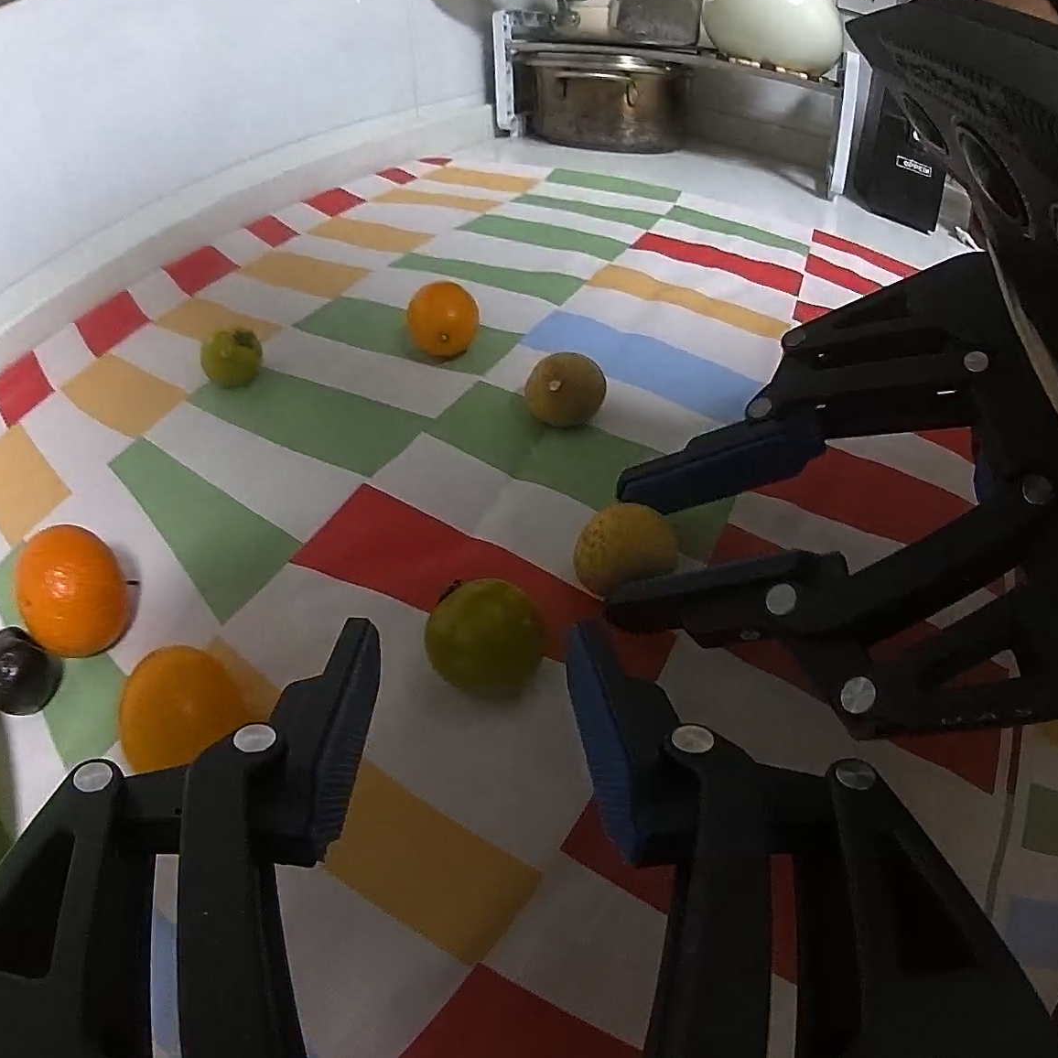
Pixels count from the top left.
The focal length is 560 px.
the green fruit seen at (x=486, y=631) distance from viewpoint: 123 mm
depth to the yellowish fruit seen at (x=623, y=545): 138 mm
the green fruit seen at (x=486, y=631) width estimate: 28 mm
